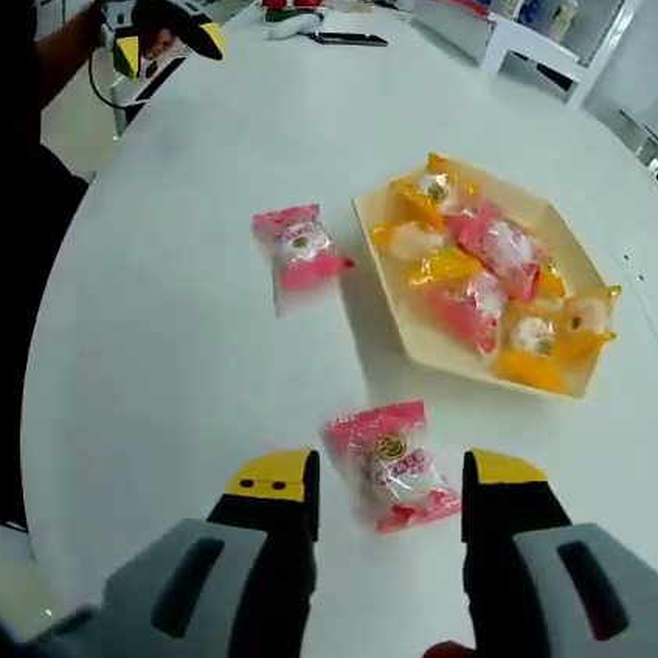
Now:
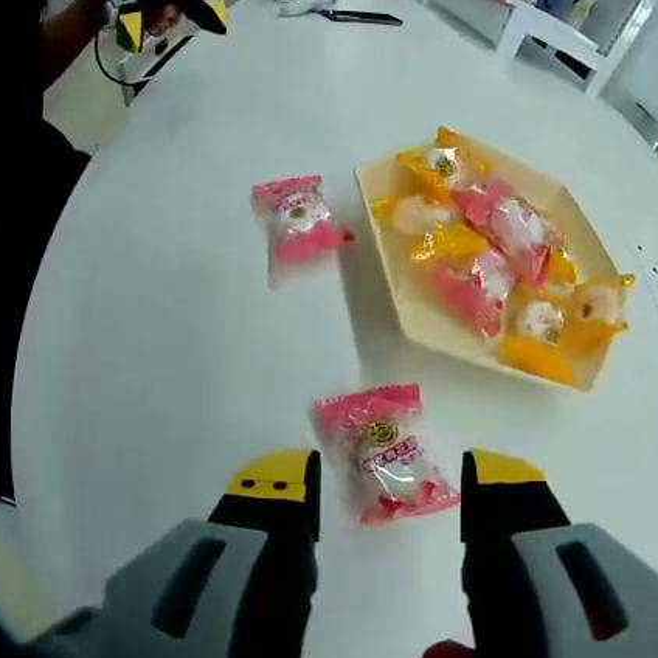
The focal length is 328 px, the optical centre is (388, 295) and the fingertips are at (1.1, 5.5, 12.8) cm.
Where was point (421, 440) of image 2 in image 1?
[427, 453]
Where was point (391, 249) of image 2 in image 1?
[390, 273]
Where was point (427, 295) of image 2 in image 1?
[426, 317]
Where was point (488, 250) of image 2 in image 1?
[480, 271]
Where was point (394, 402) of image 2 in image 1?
[401, 419]
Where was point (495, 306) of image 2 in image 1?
[490, 324]
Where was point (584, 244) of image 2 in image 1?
[571, 259]
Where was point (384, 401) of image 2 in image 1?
[391, 418]
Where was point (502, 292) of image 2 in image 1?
[496, 311]
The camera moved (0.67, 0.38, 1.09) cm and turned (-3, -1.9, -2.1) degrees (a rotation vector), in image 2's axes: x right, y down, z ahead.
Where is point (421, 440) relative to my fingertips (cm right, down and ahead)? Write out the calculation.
In image 1: (427, 453)
Lens distortion: too large to triangulate
Depth ≈ 15.6 cm
Right of the camera ≈ 1.6 cm
Down from the camera ≈ 7.4 cm
From the fingertips = (right, down, depth) - fingertips = (1.6, 7.4, 15.6) - (1.1, 5.5, 12.8) = (0.5, 1.9, 2.8) cm
Between the fingers? no
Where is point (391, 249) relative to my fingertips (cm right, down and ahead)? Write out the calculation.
In image 1: (390, 273)
Lens distortion: small
Without the rotation = (390, 273) rotated by (3, 1.9, 2.1) degrees = (402, 256)
Shift in x = 402 - 391 = 11 px
Pixels from centre = 402 - 388 = 14 px
Depth = (focal length * move right - pixels from centre * move ahead) / shift = (328 * 0.67 - 14 * 1.09) / 11 = (219.76 - 15.26) / 11 = 204.5 / 11 = 18.6 cm
Right of the camera = (x - centre x) * depth / focal length = (391 - 388) * 18.6 / 328 = 0.2 cm
Down from the camera = (y - centre y) * depth / focal length = (249 - 295) * 18.6 / 328 = -2.6 cm
From the fingertips = (right, down, depth) - fingertips = (0.2, -2.6, 18.6) - (1.1, 5.5, 12.8) = (-0.9, -8.1, 5.8) cm
Between the fingers? no
